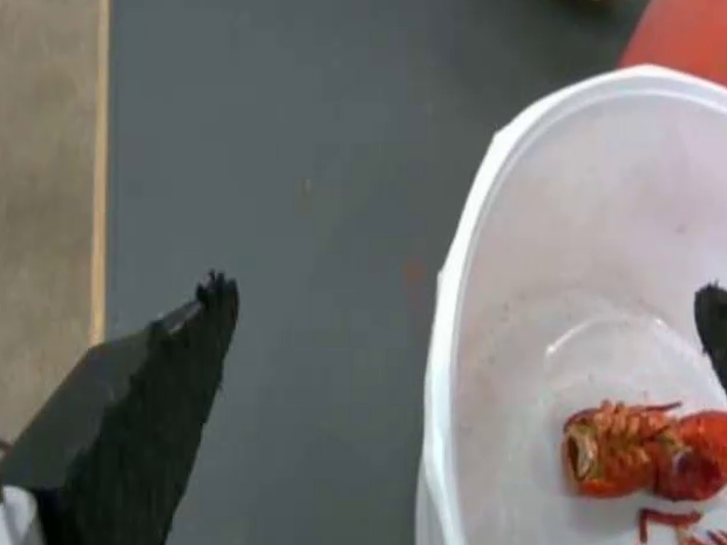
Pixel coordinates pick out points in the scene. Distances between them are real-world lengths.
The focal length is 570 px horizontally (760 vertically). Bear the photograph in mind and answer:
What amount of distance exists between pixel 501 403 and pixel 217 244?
128 millimetres

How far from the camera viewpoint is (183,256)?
236mm

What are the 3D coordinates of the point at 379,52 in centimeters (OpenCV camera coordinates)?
(0.9, -8.7, 30.4)

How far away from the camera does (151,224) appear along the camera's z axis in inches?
9.40

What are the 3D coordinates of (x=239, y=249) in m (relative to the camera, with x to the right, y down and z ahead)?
(-0.050, -0.007, 0.243)

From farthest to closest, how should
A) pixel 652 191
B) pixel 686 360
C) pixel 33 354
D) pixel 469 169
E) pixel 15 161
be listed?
1. pixel 15 161
2. pixel 33 354
3. pixel 469 169
4. pixel 686 360
5. pixel 652 191

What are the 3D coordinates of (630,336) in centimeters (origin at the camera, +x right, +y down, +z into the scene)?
(12.5, 2.3, 25.4)

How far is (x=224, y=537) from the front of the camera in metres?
0.200

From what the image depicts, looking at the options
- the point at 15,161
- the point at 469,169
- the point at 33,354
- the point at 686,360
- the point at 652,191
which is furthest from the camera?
the point at 15,161

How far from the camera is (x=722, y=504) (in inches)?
9.21

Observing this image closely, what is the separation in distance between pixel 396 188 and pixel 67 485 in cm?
21.1

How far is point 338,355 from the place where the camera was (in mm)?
234

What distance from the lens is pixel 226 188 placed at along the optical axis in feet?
0.829

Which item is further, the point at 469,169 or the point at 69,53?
the point at 69,53

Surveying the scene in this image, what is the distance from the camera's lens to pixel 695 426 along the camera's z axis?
22.5cm

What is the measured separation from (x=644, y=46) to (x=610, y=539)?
0.168 metres

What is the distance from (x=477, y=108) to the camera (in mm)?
304

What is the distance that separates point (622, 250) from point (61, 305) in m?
0.956

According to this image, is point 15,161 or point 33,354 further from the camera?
point 15,161

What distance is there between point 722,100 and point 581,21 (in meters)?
0.166

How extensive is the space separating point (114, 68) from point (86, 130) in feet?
3.117

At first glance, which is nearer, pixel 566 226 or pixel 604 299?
pixel 566 226

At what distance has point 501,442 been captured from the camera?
0.758 ft
